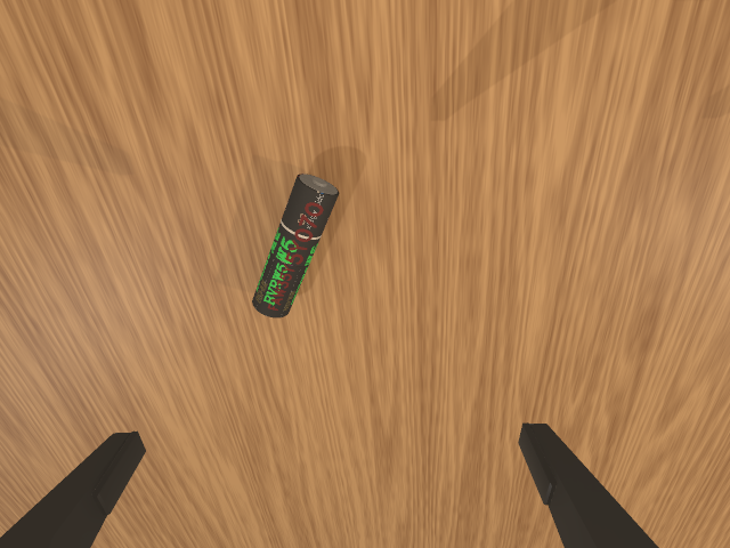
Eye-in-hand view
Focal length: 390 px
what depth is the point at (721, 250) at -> Approx. 18.1 cm.
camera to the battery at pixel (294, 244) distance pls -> Approx. 16.1 cm.
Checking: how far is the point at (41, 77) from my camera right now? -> Approx. 14.8 cm.
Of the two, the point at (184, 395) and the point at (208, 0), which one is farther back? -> The point at (184, 395).
